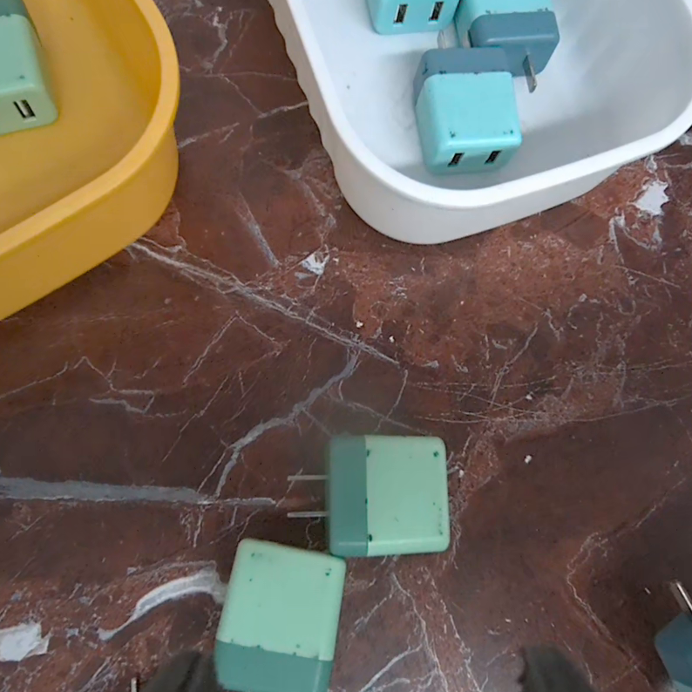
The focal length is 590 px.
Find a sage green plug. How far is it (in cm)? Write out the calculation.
Location: (274, 643)
Edge pixels: (222, 611), (337, 632)
Apparent span = √((337 − 222)² + (632 − 611)²) = 117 px
Real span ≈ 4.0 cm
Distance = focal length × real span ÷ apparent span = 590 × 4.0 ÷ 117 = 20.2 cm
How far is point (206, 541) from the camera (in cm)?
23.1
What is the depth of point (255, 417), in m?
0.24
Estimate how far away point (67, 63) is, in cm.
26.5
